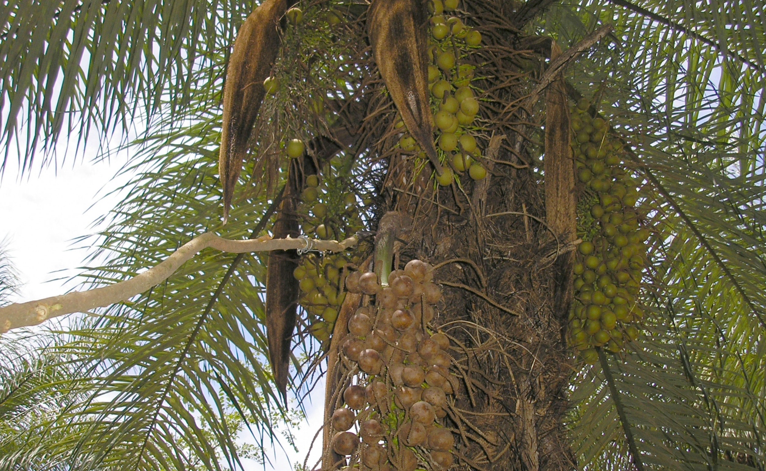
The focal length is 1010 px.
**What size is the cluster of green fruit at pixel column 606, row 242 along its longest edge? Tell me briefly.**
61 cm, roughly.

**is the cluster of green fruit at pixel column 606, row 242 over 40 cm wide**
nope

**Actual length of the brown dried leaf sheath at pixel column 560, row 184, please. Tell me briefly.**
Estimated 61 cm.

